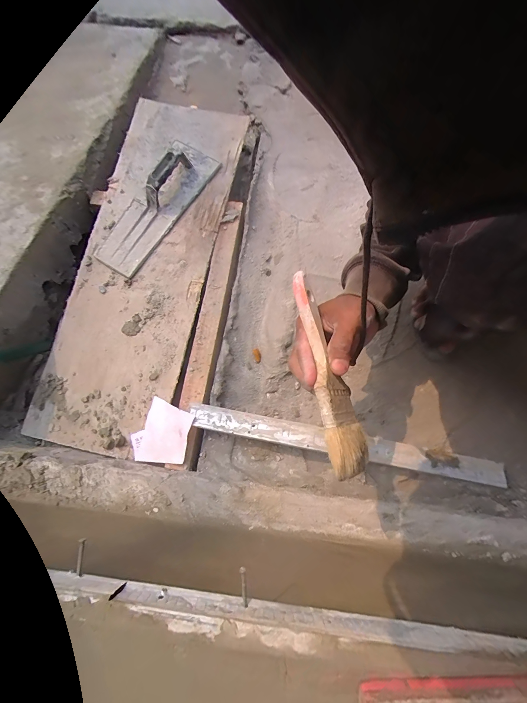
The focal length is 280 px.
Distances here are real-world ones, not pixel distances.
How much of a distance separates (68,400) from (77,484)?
0.527 feet

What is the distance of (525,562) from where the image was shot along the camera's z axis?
351 millimetres

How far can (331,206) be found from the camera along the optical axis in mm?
572

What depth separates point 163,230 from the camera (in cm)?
54.2

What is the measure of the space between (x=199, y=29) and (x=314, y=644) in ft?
4.282

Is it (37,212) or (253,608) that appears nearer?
(253,608)

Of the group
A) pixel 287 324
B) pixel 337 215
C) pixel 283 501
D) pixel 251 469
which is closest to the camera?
pixel 283 501

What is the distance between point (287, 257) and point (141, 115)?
47.1 cm

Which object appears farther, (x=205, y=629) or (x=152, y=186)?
(x=152, y=186)

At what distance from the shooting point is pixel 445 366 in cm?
47.5

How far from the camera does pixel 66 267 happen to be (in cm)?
55.6

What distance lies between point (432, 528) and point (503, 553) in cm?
8.4

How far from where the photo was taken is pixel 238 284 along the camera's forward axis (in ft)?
1.693

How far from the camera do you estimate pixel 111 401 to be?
49.1 cm

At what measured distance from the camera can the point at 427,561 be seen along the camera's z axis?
0.338m

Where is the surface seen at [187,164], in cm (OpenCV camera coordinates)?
(-15.0, -37.2, 56.7)

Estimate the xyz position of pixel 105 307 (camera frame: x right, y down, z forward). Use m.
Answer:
(-0.291, -0.082, 0.525)

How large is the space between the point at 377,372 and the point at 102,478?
0.445m

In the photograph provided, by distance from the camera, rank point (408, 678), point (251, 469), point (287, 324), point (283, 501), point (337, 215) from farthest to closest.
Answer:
point (337, 215) > point (287, 324) > point (251, 469) > point (283, 501) > point (408, 678)

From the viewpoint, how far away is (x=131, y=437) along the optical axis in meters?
0.481

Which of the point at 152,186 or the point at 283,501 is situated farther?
the point at 152,186

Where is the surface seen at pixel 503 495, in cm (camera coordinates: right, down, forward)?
(35.2, 21.2, 41.8)

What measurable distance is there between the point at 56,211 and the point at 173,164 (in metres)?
0.238
